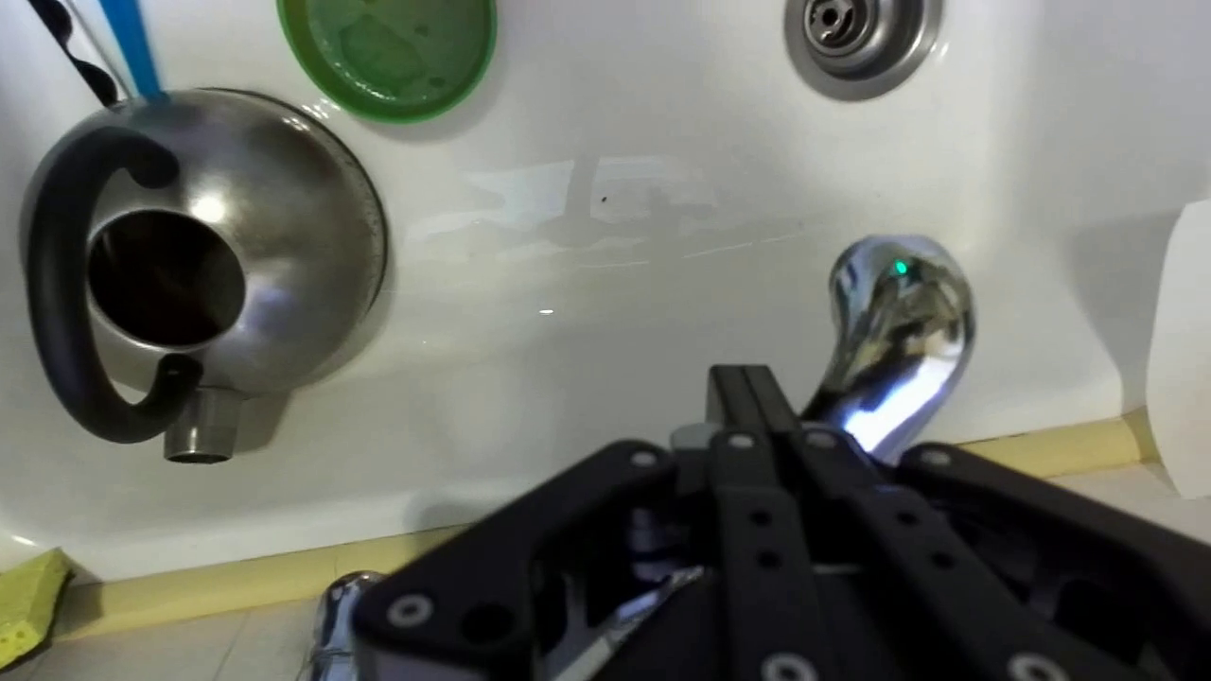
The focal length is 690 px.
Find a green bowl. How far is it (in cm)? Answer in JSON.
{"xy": [393, 55], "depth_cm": 42.1}
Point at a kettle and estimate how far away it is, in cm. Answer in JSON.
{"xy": [203, 225], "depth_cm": 35.1}
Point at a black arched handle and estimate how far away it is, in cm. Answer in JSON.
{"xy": [107, 149], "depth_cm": 28.9}
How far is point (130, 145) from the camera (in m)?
0.305
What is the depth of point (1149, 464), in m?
0.419
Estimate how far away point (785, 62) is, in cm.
47.1
